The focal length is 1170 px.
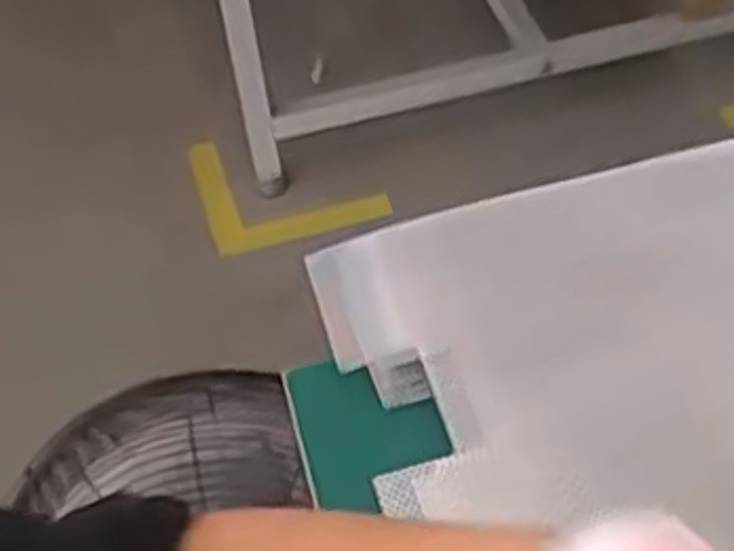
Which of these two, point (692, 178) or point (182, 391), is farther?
point (182, 391)

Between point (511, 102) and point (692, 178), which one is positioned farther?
point (511, 102)

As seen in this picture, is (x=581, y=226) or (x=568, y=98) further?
(x=568, y=98)

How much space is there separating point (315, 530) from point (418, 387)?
231 mm

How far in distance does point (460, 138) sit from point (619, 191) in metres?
1.19

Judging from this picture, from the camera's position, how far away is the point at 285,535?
41.2 centimetres

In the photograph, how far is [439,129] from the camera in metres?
1.88

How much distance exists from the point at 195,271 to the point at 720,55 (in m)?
0.93

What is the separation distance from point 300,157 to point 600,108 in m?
0.49

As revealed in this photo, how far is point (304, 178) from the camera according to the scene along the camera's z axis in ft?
6.30

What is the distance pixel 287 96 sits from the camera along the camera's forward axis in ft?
7.04

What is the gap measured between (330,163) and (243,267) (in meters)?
0.21

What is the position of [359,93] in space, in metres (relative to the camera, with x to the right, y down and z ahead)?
(-0.011, -0.282, 1.844)

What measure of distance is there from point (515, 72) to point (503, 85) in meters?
0.03

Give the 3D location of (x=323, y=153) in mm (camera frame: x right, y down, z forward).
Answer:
(-68, -194, 1880)

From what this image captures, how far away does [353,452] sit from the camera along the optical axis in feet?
2.13

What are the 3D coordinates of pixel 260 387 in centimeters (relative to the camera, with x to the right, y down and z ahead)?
(-9.5, 10.0, 105.3)

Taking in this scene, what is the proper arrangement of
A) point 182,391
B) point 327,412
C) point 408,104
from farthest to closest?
point 408,104 > point 182,391 > point 327,412

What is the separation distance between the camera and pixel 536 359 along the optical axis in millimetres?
622

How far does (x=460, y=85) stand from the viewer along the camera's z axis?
6.034ft

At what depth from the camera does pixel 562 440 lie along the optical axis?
582 millimetres

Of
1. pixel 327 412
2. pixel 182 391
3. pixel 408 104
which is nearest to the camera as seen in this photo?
pixel 327 412

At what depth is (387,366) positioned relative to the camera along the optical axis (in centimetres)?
64.0
